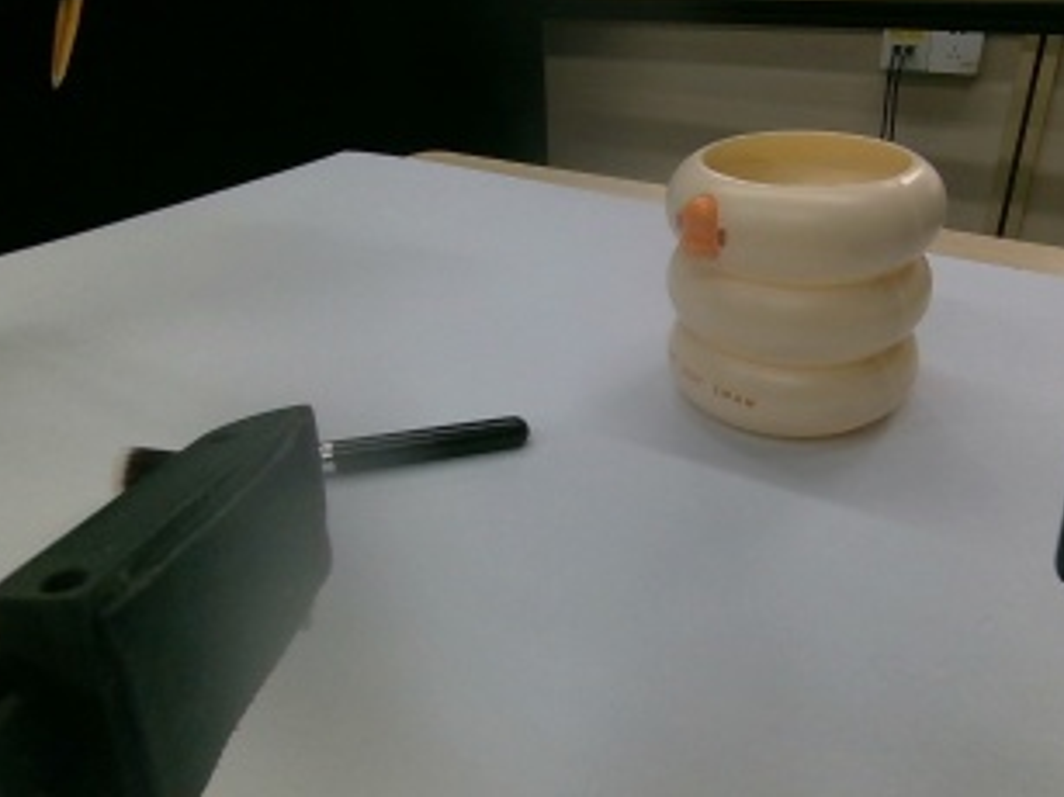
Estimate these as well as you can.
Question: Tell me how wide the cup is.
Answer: Roughly 9.5 cm.

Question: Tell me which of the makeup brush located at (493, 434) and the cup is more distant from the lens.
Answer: The farther one is the makeup brush.

